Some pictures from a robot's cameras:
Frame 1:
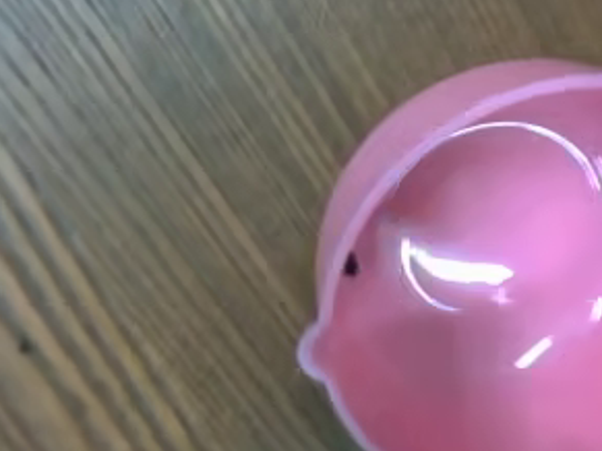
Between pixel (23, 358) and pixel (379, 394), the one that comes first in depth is pixel (379, 394).
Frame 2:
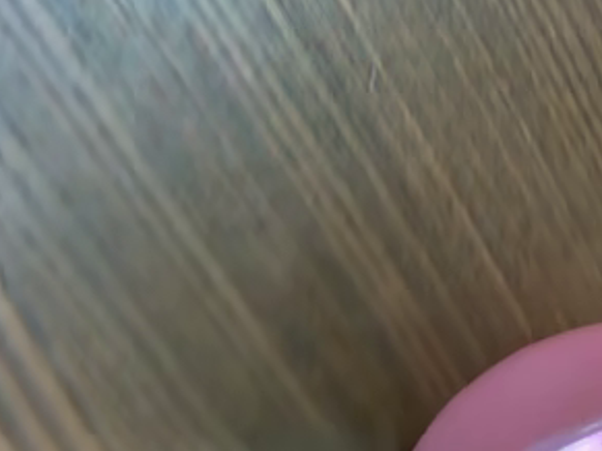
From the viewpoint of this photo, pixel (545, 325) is 103 mm away.
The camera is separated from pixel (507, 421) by 77 mm.
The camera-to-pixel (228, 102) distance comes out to 100 mm.
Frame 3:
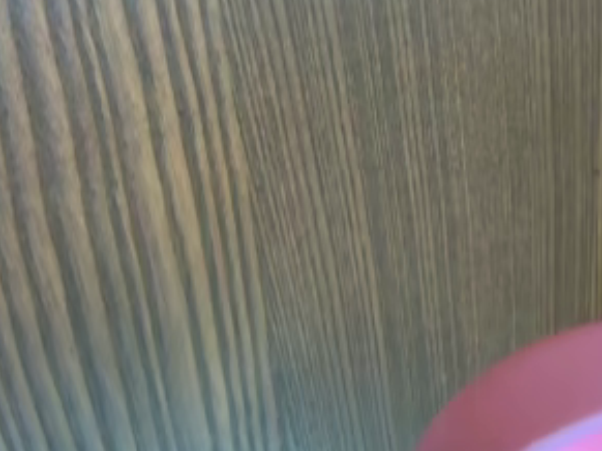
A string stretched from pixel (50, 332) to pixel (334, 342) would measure 84 mm.
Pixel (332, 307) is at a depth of 216 mm.
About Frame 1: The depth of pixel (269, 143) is 130 mm.
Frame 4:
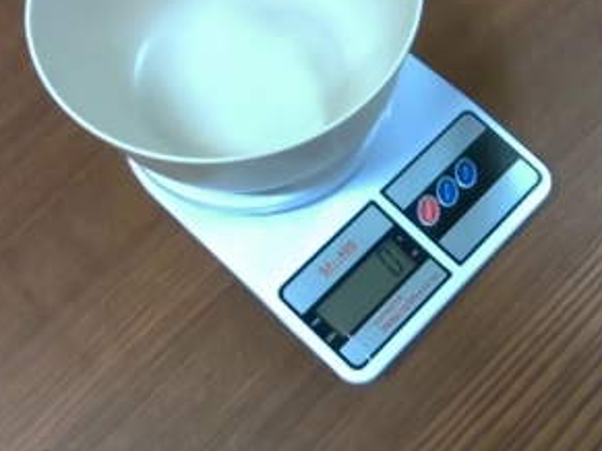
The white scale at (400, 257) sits 328 mm from the camera.
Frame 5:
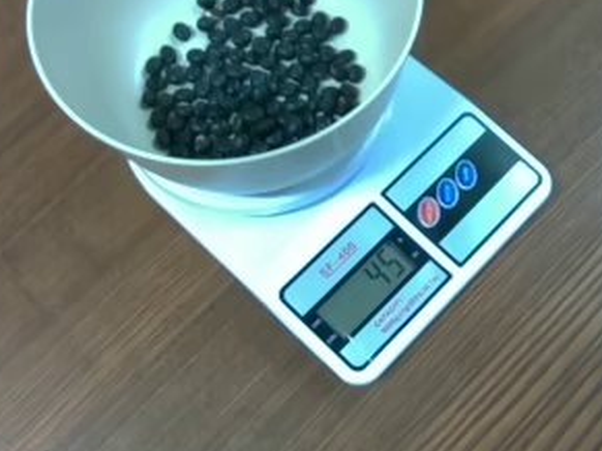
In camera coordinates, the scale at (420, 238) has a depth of 333 mm.
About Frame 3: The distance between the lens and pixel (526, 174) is 215 mm.
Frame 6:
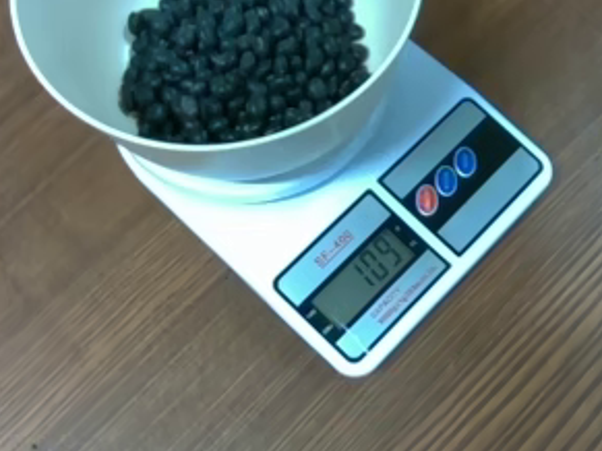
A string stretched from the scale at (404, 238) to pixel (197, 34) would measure 138 mm.
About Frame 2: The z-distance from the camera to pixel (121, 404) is 105 mm.
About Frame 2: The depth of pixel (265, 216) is 102 mm.
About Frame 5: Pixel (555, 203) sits 351 mm from the camera.
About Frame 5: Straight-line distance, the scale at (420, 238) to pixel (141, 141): 143 mm.
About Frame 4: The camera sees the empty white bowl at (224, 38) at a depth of 363 mm.
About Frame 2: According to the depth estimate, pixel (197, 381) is 104 mm from the camera.
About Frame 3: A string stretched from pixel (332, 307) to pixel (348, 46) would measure 80 mm.
